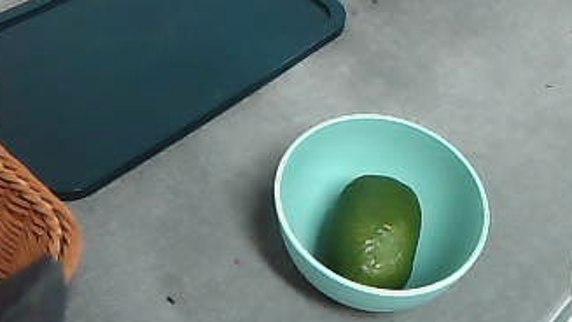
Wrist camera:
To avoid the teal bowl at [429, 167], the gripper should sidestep left.
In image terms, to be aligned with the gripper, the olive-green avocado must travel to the left.
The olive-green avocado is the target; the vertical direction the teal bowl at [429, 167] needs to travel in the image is down.
